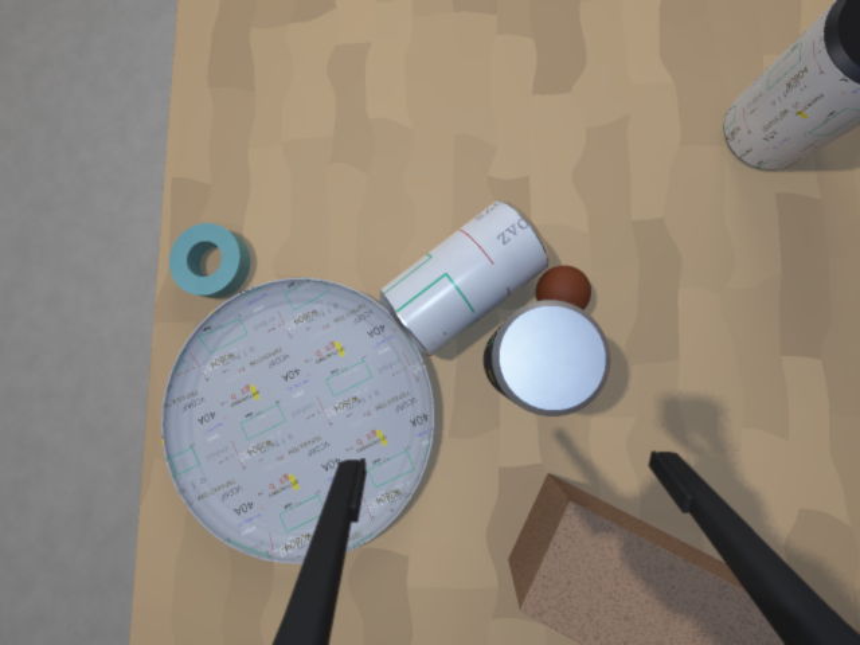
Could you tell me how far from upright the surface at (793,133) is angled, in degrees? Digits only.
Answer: 0
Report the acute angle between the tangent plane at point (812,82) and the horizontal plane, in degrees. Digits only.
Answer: 90
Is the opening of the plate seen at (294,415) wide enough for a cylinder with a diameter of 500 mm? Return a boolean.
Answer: False
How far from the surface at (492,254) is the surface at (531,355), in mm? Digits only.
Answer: 94
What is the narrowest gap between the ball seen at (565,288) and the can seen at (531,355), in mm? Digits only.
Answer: 8
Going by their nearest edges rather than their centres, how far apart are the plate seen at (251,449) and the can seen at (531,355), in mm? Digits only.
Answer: 46
